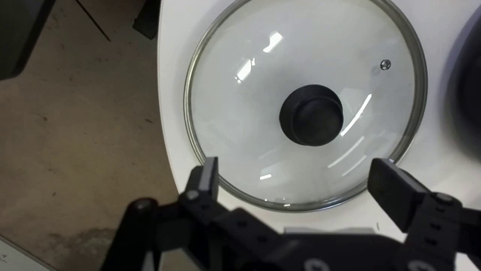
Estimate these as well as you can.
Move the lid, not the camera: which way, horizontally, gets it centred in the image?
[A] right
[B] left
[B] left
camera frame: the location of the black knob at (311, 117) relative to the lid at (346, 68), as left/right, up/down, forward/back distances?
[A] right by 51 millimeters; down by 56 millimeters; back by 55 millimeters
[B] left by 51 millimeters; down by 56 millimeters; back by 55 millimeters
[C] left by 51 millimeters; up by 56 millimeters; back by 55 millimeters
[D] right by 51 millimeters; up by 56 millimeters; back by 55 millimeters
[B] left by 51 millimeters; down by 56 millimeters; back by 55 millimeters
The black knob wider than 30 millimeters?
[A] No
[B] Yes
[B] Yes
